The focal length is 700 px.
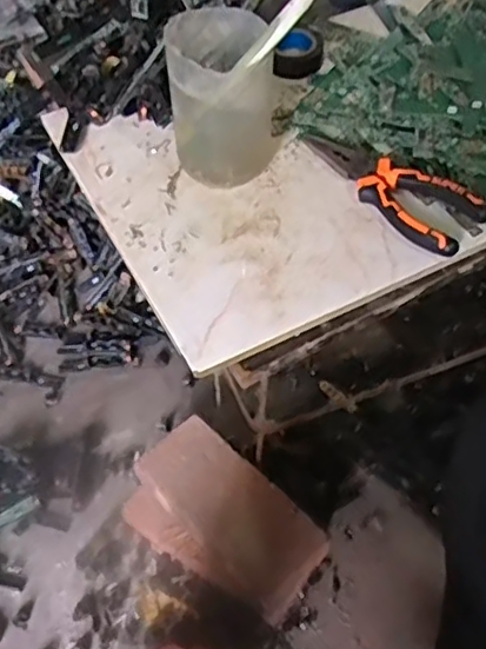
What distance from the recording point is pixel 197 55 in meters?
0.549

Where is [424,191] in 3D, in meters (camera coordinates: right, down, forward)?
(0.139, -0.101, 0.548)

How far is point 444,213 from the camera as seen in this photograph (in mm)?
548

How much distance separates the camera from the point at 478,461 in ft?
1.505

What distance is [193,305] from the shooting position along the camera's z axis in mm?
491

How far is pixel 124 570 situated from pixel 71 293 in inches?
16.62

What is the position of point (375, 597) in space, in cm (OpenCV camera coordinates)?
(15.3, 31.3, 78.6)

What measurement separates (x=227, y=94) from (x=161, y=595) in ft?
1.838

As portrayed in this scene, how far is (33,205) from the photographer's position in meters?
1.088

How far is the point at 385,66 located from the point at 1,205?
2.223 ft

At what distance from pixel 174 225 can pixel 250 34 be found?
0.147 metres

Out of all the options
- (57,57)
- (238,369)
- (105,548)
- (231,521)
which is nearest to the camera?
(238,369)

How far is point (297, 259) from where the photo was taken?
518mm

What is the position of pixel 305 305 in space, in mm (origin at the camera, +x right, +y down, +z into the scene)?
(44, -13, 496)

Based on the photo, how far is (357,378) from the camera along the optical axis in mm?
958

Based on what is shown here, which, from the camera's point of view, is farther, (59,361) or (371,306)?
(59,361)

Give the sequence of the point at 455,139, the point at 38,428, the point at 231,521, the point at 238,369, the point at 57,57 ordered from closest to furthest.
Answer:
1. the point at 238,369
2. the point at 455,139
3. the point at 57,57
4. the point at 231,521
5. the point at 38,428

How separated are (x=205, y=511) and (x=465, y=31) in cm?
53.4

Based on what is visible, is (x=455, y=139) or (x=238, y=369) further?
(x=455, y=139)

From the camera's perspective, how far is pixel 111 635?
0.762 meters

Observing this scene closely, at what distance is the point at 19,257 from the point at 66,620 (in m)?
0.542

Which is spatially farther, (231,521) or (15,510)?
(15,510)

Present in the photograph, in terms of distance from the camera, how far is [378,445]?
89.0 cm
